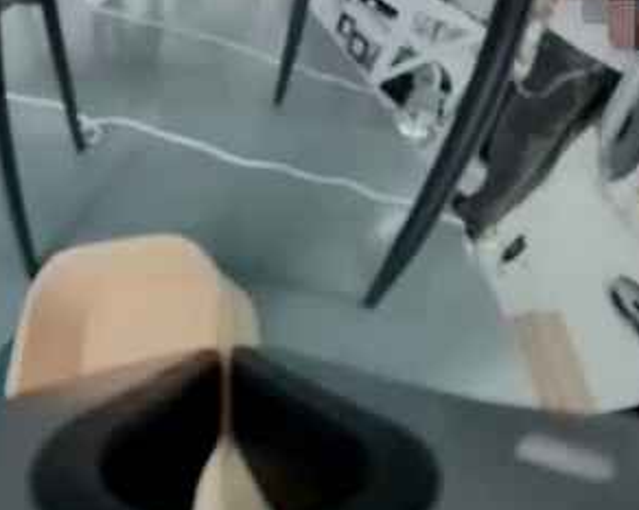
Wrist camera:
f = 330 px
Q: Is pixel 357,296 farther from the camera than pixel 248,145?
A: No
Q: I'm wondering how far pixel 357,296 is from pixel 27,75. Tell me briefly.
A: About 1.092 m apart.
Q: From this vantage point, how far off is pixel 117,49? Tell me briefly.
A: Around 0.826 m.
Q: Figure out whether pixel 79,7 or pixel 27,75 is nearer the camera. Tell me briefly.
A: That's pixel 27,75.
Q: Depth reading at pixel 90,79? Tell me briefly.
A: 0.705 m or so.
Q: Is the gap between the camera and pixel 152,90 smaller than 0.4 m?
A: No
